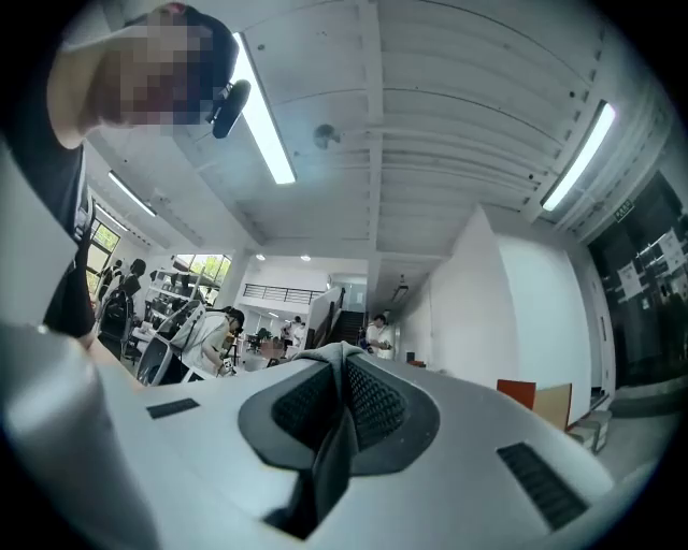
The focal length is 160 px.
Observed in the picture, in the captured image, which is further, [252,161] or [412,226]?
[412,226]

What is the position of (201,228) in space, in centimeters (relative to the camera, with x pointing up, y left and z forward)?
(95.4, 300.3, 274.9)

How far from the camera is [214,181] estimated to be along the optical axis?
64.73 inches

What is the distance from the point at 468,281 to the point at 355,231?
1.76 m

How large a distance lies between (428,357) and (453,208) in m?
2.71

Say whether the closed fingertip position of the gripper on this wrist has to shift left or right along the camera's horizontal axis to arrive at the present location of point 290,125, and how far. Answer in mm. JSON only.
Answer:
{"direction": "left", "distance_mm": 401}

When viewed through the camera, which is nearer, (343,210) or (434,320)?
(343,210)

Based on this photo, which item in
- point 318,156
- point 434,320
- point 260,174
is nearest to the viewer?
point 318,156

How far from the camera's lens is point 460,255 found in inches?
79.41

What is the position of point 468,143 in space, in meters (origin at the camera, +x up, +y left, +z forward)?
(1.186, -1.148, 1.014)

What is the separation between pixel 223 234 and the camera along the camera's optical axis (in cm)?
290.0

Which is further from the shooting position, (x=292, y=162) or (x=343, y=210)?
(x=343, y=210)

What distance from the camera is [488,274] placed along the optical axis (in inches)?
55.12

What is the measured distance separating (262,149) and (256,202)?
1.25 m

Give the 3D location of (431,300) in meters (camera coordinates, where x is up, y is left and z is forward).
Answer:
(-0.558, -1.815, 3.036)

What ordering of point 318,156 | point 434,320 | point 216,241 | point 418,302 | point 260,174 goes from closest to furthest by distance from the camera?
point 318,156, point 260,174, point 434,320, point 216,241, point 418,302

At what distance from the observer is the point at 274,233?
9.067ft

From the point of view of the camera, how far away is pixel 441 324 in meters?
2.47

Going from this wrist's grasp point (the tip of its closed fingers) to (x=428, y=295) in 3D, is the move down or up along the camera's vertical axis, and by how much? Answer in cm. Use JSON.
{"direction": "down", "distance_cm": 44.4}

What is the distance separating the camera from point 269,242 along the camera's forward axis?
9.485ft

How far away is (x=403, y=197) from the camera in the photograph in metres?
1.75

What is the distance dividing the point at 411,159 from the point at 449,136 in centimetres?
42.3

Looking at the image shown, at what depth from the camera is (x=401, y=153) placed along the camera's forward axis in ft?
4.22

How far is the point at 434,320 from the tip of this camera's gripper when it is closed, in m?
3.30

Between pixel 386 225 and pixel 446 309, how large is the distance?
1.68 m

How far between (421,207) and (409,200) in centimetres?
21.3

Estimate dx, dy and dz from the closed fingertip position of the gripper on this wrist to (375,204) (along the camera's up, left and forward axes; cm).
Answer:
(82.7, -38.3, 162.7)
